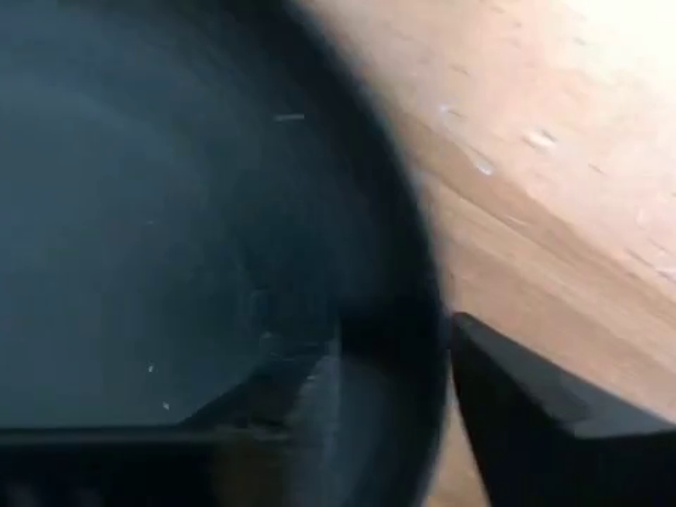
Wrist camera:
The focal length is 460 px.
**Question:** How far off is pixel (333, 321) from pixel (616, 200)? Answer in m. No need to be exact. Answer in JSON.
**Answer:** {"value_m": 0.07}

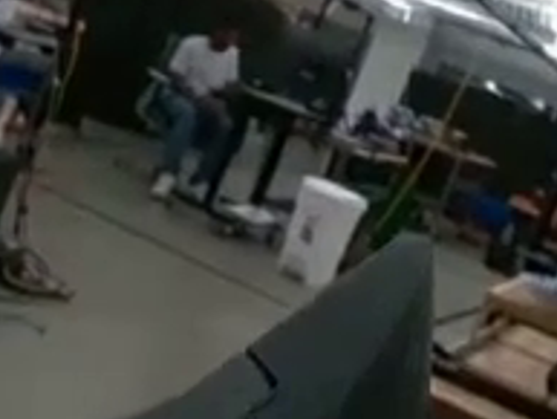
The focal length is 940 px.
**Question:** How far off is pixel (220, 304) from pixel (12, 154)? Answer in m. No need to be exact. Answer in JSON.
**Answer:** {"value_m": 1.33}

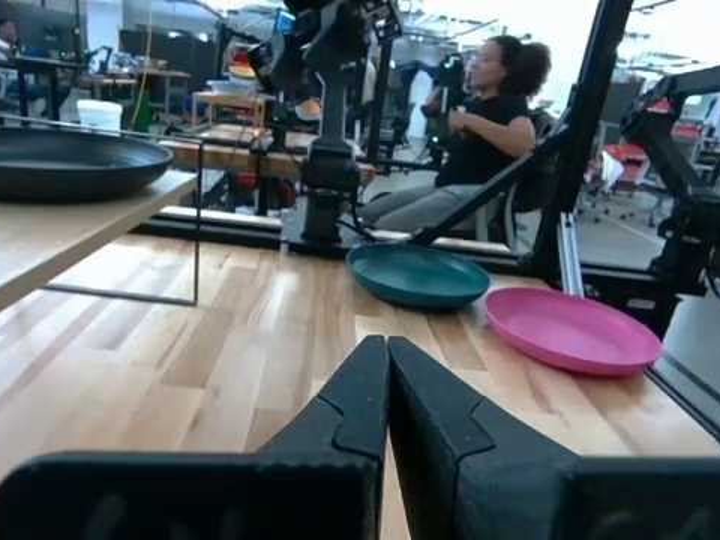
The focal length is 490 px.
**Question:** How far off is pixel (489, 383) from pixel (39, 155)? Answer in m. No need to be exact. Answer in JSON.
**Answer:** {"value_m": 0.47}

